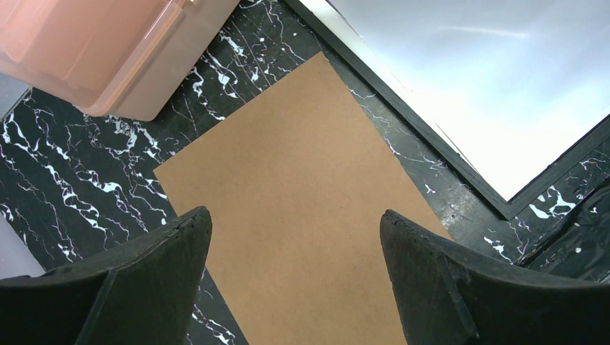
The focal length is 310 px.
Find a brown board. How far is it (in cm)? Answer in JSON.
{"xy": [293, 172], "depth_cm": 42.8}
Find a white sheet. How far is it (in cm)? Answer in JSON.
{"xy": [496, 62], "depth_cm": 39.0}
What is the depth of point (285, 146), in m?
0.432
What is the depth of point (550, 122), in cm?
37.2
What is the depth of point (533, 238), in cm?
37.1
